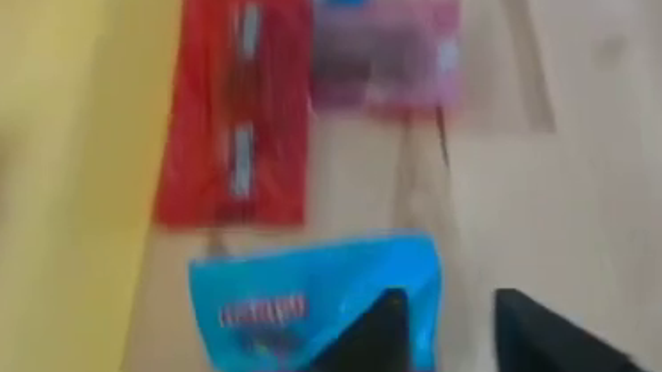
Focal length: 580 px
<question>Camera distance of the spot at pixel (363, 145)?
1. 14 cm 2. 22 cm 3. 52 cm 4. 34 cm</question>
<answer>2</answer>
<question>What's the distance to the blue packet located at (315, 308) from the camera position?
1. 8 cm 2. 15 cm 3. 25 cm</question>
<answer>2</answer>
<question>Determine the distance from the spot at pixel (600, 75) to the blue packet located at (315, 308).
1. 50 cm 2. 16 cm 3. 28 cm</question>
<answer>2</answer>
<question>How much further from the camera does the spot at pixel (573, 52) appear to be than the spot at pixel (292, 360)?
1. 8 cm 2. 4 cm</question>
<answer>1</answer>
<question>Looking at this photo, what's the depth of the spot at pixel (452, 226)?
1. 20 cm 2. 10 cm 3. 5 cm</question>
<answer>1</answer>
